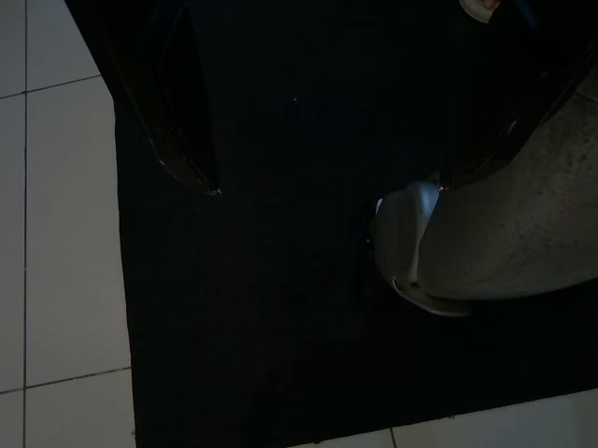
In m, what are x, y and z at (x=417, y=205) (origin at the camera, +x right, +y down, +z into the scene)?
(0.076, -0.016, 0.240)

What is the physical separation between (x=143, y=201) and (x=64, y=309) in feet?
0.621

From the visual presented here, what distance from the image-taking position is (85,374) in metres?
0.497

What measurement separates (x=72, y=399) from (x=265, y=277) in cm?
30.6

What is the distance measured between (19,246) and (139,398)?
30.6 centimetres

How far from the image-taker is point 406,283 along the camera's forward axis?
10.47 inches

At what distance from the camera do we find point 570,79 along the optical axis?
0.068 metres

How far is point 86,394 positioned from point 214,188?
0.517 m

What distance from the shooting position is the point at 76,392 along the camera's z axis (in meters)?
0.492

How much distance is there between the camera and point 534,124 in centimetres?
7.7

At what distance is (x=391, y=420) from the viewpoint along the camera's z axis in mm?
438

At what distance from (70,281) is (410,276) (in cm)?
49.6

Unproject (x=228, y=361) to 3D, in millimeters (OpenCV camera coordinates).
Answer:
(-90, 166, 467)

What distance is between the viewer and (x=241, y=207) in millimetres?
514

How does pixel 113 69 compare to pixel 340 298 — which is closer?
pixel 113 69

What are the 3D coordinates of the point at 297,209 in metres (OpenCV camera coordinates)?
(-0.002, -0.028, 0.505)

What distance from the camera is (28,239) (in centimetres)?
56.1

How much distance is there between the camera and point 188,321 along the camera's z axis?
0.484 m

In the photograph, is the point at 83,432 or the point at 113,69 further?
the point at 83,432

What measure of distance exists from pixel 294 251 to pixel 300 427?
21.5 cm

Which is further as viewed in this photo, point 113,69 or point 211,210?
point 211,210
